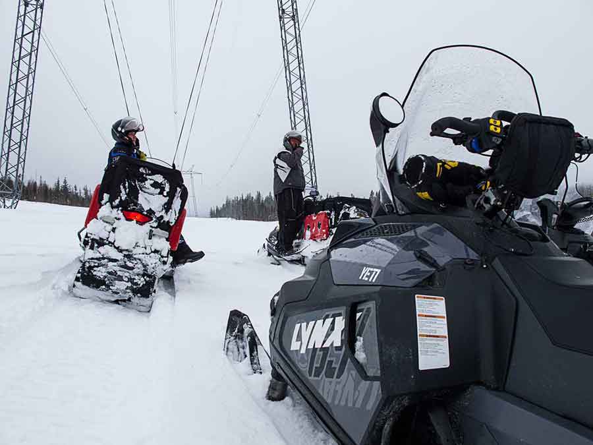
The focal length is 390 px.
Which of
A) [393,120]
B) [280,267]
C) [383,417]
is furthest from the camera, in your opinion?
[280,267]

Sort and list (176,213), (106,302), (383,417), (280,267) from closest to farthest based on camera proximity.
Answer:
(383,417), (106,302), (176,213), (280,267)

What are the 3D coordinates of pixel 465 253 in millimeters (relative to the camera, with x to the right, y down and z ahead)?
(480, 88, 1099)

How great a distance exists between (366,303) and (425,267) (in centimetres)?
20

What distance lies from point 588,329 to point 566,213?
2345 millimetres

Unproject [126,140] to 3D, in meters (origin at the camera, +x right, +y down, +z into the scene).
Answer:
(-1.77, -0.86, 4.03)

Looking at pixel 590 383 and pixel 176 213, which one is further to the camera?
pixel 176 213

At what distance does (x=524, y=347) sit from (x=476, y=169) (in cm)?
68

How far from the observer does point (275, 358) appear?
1641 mm

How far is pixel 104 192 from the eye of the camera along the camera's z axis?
3.28 meters

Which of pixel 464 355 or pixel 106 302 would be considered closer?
pixel 464 355

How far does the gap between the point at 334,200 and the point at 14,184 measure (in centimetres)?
1556

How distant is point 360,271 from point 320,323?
8.9 inches

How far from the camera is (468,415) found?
0.94 m

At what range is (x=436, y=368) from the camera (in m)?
0.97

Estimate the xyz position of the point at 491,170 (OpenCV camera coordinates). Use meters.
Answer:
(0.63, -0.17, 1.24)

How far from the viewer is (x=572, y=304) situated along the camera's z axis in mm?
901

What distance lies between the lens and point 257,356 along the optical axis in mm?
2055

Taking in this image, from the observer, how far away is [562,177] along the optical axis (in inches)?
43.9

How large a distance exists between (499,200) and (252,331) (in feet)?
4.87

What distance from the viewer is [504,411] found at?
0.87m

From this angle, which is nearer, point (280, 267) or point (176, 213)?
point (176, 213)

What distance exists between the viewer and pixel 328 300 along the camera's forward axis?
4.36ft
